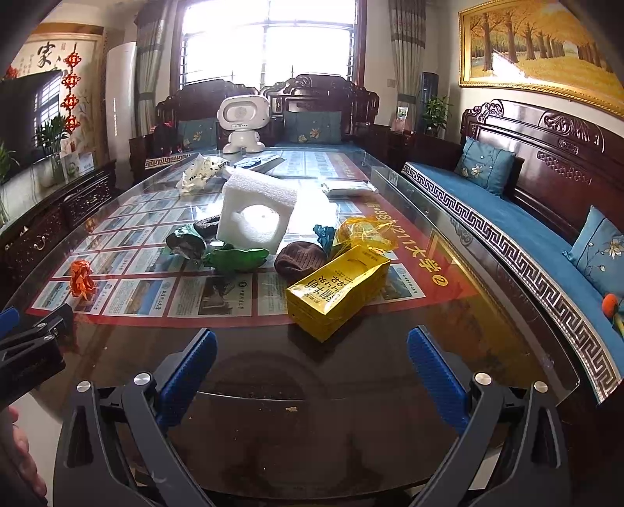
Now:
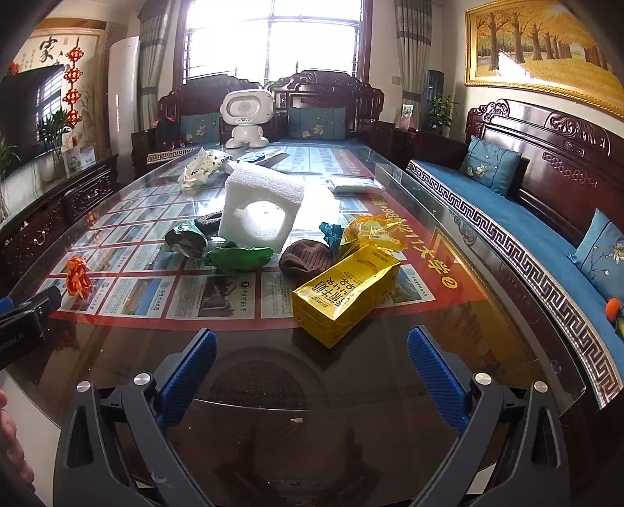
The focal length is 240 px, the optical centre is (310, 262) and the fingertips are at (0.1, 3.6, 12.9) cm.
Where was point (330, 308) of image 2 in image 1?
[321, 304]
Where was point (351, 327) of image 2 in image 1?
[342, 322]
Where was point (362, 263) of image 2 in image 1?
[352, 262]
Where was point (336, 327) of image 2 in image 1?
[328, 320]
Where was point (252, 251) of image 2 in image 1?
[248, 252]
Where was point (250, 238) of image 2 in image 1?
[247, 240]
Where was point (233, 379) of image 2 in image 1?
[232, 373]
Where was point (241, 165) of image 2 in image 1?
[237, 170]
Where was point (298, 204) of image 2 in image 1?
[291, 208]
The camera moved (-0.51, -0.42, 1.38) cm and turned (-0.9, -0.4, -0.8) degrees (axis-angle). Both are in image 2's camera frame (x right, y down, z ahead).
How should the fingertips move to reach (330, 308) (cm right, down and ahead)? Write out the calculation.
In image 1: (321, 304)
Lens distortion: small
With the camera's turn undone = (321, 304) rotated by (0.9, 0.4, 0.8) degrees = (322, 300)
Parallax in x = 322 - 330 = -8 px, too small to triangulate
Depth ≈ 19.1 cm
Right of the camera = (x - centre x) × depth / focal length = (330 - 310) × 19.1 / 240 = 1.6 cm
Down from the camera = (y - centre y) × depth / focal length = (308 - 262) × 19.1 / 240 = 3.7 cm
Offset = (right, down, depth) - fingertips = (1.6, 3.7, 19.1) - (0.1, 3.6, 12.9) = (1.5, 0.1, 6.2) cm
Is that point where the fingertips would close? no
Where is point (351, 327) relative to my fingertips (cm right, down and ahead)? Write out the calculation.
In image 1: (342, 322)
Lens distortion: small
With the camera's turn undone = (342, 322) rotated by (0.9, 0.4, 0.8) degrees = (343, 319)
Parallax in x = 343 - 351 = -8 px, too small to triangulate
Depth ≈ 21.1 cm
Right of the camera ≈ 3.7 cm
Down from the camera ≈ 6.0 cm
Offset = (right, down, depth) - fingertips = (3.7, 6.0, 21.1) - (0.1, 3.6, 12.9) = (3.6, 2.4, 8.2) cm
Is that point where the fingertips would close? no
